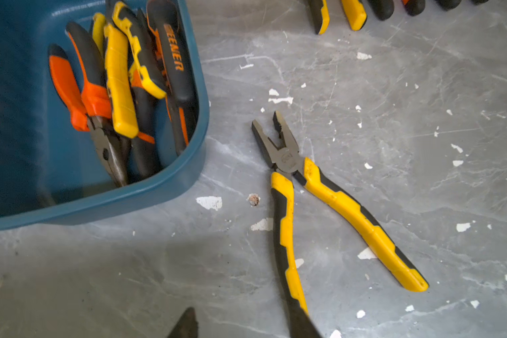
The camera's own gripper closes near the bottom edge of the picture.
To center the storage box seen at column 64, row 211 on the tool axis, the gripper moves 8.9 centimetres to the left and 3.0 centimetres up.
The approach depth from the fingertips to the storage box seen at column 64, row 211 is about 3.4 centimetres.
